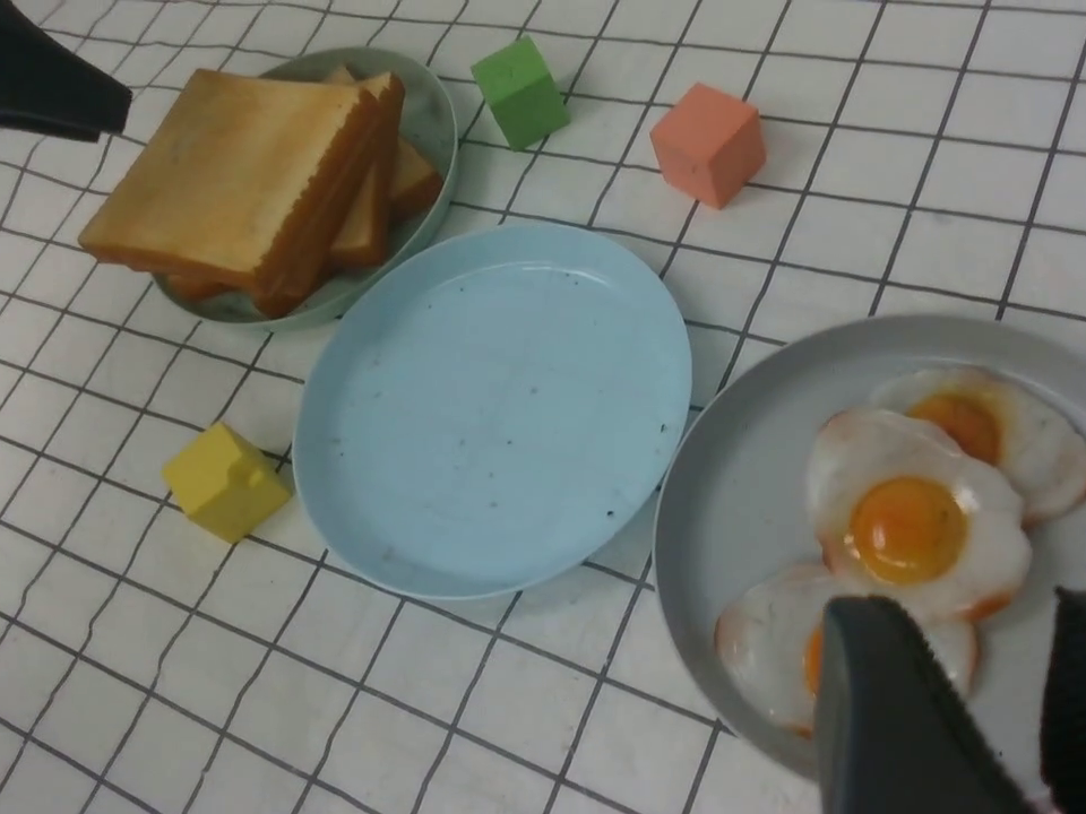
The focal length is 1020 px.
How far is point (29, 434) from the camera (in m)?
0.553
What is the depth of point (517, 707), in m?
0.400
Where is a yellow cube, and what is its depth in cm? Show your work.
Location: (227, 487)
Endpoints: (190, 444), (257, 525)
Span in the image = √((257 − 190)² + (525 − 444)²) = 105 px
Actual span ≈ 4.7 cm
Depth = focal length × actual span ÷ span in the image = 1020 × 4.7 ÷ 105 = 45.7 cm
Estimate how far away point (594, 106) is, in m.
0.537
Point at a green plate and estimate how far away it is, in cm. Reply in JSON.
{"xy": [429, 117], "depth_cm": 55.8}
